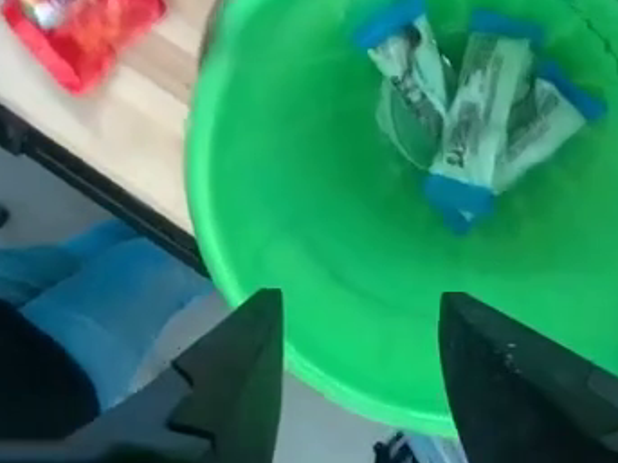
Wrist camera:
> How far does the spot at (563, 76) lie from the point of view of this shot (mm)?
243mm
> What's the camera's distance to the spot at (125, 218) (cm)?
36.6cm
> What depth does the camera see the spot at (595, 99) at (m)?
0.230m
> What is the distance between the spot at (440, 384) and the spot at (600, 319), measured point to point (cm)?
5.9cm
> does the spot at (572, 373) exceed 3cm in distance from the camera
Yes
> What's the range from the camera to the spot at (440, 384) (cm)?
20.7cm
